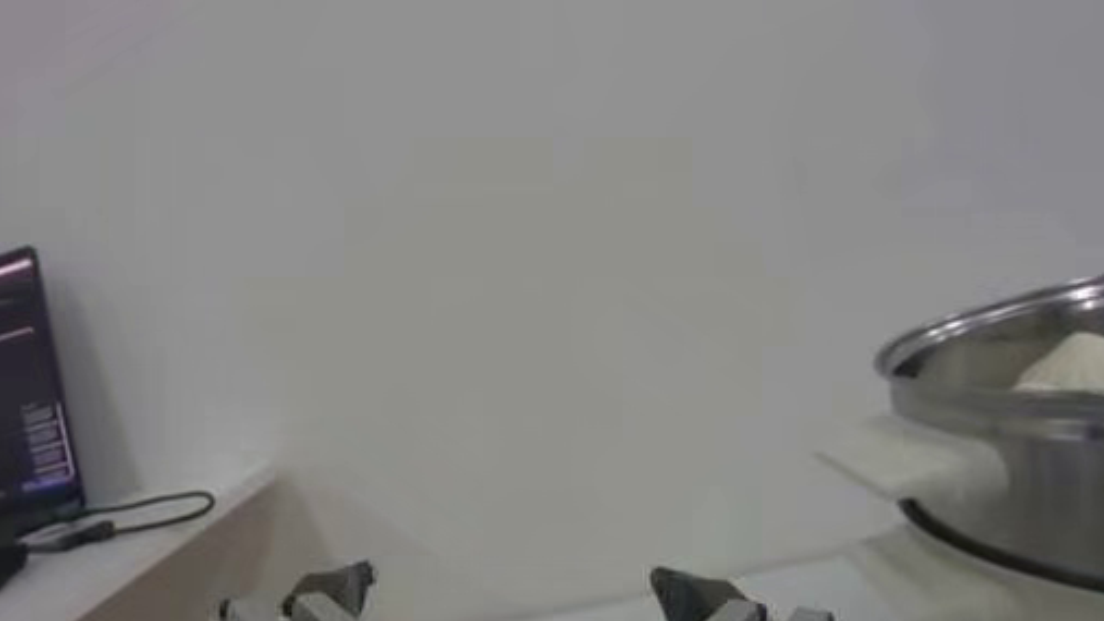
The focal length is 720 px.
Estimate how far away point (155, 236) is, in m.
0.678
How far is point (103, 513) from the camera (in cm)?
63.1
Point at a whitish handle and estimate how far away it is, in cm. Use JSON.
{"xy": [902, 458], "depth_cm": 30.4}
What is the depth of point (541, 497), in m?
0.660
